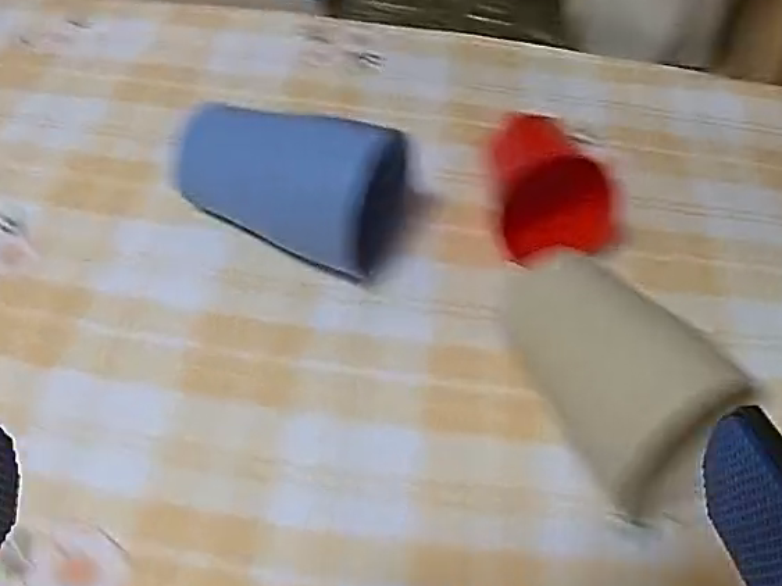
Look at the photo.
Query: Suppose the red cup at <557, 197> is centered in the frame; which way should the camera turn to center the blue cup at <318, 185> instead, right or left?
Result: Left.
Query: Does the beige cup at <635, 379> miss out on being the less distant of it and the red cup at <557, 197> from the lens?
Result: No.
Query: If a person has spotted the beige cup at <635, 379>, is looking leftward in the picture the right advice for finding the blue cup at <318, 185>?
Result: Yes.
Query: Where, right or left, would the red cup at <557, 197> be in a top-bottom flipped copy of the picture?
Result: Right.
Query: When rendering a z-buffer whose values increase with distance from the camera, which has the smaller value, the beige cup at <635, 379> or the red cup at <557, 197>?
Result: The beige cup.
